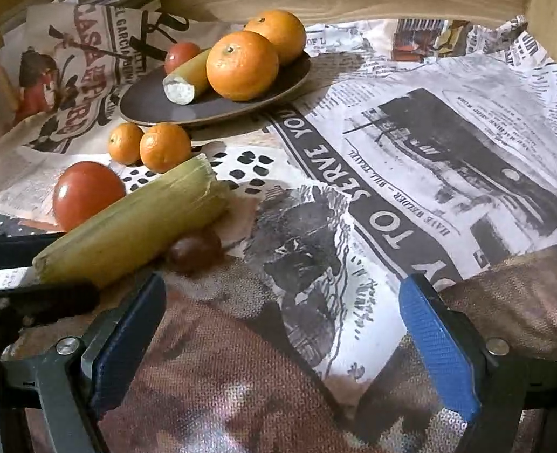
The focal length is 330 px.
What's the z-distance of the point at x=331, y=286 from the camera? Tell me briefly.
=> Its depth is about 14.1cm.
What's the z-distance of the point at x=304, y=227 from the camera? Tell me briefly.
=> Its depth is about 17.3cm.
What's the z-distance of the point at x=87, y=41 from the camera? Tell me briefly.
=> Its depth is about 34.4cm.
What's the z-distance of the point at x=195, y=252 from the camera? Tell me briefly.
=> Its depth is about 16.0cm.
What's the z-distance of the point at x=73, y=75 from the camera? Tell me briefly.
=> Its depth is about 37.7cm.
What's the z-distance of the point at x=490, y=391 from the camera? Tell me briefly.
=> Its depth is about 5.7cm.
